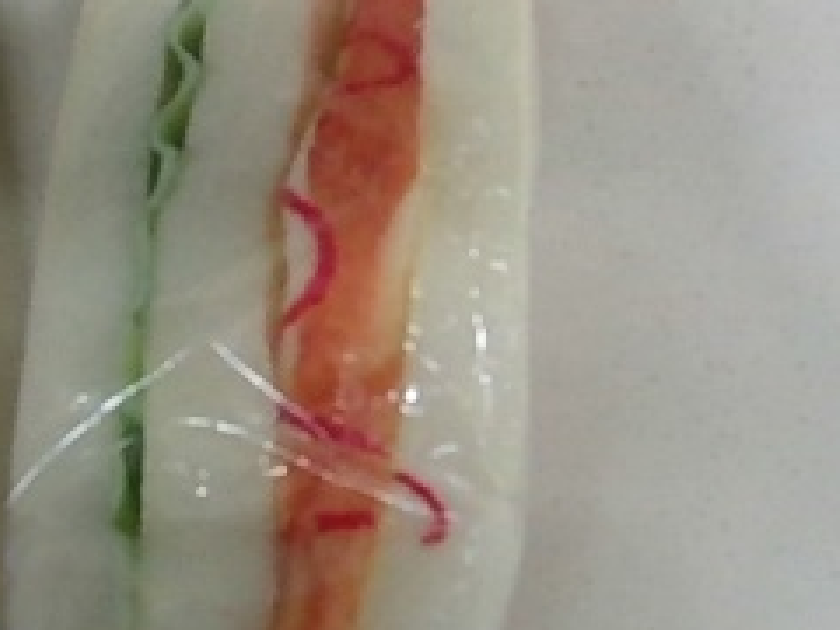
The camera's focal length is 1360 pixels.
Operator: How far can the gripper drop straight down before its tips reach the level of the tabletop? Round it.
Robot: Approx. 4 cm
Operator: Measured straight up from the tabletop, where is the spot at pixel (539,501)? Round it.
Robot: Approx. 0 cm
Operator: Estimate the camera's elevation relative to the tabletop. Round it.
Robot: Approx. 18 cm
